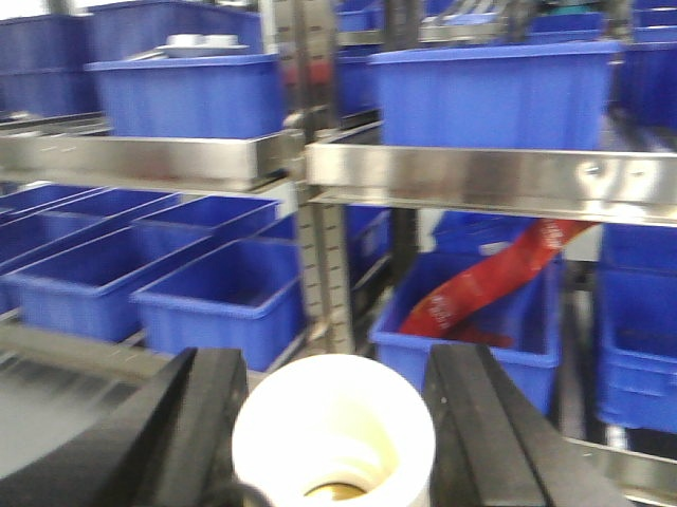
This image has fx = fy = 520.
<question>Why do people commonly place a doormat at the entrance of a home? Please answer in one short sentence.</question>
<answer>A doormat helps to remove dirt and moisture from shoes before people enter.</answer>
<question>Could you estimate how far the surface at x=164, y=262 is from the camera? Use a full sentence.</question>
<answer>The camera's distance to the surface at x=164, y=262 comes out to 1488mm.</answer>
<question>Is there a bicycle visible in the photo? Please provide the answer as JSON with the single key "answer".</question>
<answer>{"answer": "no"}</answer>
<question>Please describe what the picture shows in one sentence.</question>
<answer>The picture shows metal shelving holding many blue plastic bins, one of which has a red item draped out of it, with a white cylindrical object between two dark gripper fingers in the foreground.</answer>
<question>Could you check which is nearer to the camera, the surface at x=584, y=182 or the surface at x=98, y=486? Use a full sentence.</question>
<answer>Between the surface at x=584, y=182 and the surface at x=98, y=486, the one that comes first in depth is the surface at x=98, y=486.</answer>
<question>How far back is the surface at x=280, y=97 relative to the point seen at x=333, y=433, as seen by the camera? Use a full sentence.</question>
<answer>Behind the point seen at x=333, y=433, at a greater camera distance, sits the surface at x=280, y=97, by 943mm.</answer>
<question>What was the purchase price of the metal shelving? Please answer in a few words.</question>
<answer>The photo cannot show that.</answer>
